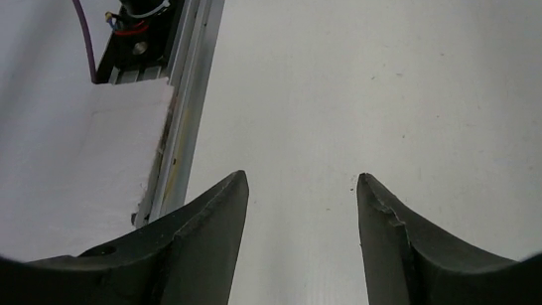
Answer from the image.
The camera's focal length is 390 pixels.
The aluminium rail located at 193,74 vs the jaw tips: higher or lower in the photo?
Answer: Higher.
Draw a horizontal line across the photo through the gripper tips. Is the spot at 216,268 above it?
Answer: No.
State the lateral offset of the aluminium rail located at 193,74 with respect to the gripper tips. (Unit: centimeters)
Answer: 13.7 centimeters left.
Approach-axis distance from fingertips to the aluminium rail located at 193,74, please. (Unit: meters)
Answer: 0.254 meters.
